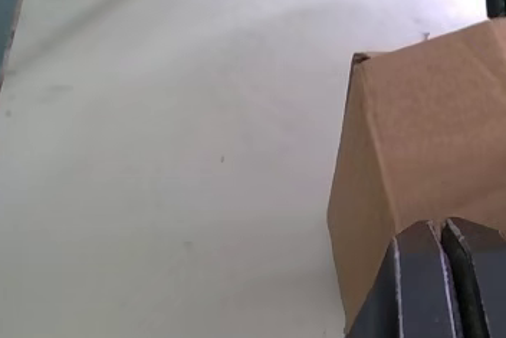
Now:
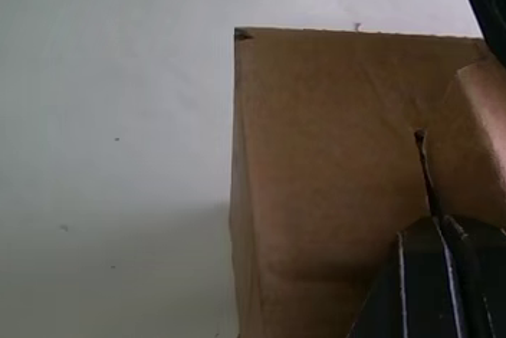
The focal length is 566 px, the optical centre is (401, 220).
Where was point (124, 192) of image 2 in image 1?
[236, 210]
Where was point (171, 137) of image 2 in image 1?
[271, 157]
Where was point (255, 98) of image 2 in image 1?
[358, 133]
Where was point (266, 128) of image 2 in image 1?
[370, 159]
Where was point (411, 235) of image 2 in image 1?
on the gripper
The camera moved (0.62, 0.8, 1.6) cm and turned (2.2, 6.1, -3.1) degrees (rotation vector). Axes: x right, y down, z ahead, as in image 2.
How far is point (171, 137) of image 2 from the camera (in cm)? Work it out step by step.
Match in image 1: (271, 157)
Lens distortion: small
Corrected for the turn = (271, 157) rotated by (-2.2, -6.1, 3.1) degrees = (210, 169)
Parallax in x = 210 − 171 = 39 px
Pixels from centre = 210 − 401 = -191 px
Depth = (focal length × move right − pixels from centre × move ahead) / parallax = (566 × 0.62 − (-191) × 1.6) / 39 = (350.92 − (-305.6)) / 39 = 656.52 / 39 = 16.8 cm
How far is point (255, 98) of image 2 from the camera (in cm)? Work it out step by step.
Match in image 1: (358, 133)
Lens distortion: small
Corrected for the turn = (358, 133) rotated by (-2.2, -6.1, 3.1) degrees = (301, 150)
Parallax in y = 150 − 98 = 52 px
Pixels from centre = 150 − 220 = -70 px
Depth = (focal length × move down − pixels from centre × move ahead) / parallax = (566 × 0.8 − (-70) × 1.6) / 52 = (452.8 − (-112)) / 52 = 564.8 / 52 = 10.9 cm
